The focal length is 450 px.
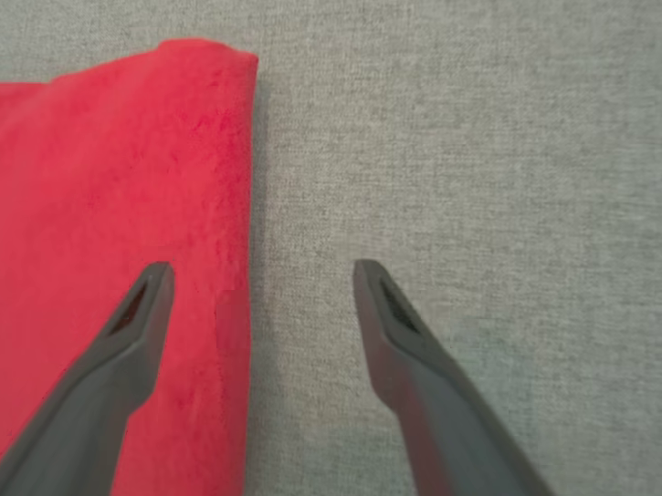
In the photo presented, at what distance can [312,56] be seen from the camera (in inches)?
6.37

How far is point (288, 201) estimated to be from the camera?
0.16 m

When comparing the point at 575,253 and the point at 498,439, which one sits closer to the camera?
the point at 498,439

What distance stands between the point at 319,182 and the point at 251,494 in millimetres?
114

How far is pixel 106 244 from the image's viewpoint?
0.448ft

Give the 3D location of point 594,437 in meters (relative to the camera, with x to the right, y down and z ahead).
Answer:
(0.075, 0.054, 0.145)

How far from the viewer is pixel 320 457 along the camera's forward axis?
156mm

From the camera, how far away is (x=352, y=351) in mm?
153

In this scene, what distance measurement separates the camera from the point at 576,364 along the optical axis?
0.15 m

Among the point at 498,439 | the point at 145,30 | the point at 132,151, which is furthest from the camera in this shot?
the point at 145,30

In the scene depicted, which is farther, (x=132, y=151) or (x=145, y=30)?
(x=145, y=30)

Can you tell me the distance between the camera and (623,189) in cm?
14.7

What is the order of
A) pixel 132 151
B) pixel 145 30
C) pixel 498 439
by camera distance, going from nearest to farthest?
pixel 498 439 < pixel 132 151 < pixel 145 30

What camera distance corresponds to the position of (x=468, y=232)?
0.494 feet

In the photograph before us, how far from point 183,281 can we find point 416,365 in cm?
8.1

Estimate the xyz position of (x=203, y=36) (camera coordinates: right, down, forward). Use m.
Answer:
(-0.050, -0.084, 0.169)

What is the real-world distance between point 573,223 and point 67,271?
0.16 metres

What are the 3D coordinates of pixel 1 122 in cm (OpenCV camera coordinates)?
(-11.7, -4.5, 14.1)

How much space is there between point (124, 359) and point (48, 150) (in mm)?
100

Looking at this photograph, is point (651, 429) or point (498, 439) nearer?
point (498, 439)

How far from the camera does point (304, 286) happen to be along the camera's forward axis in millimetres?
156
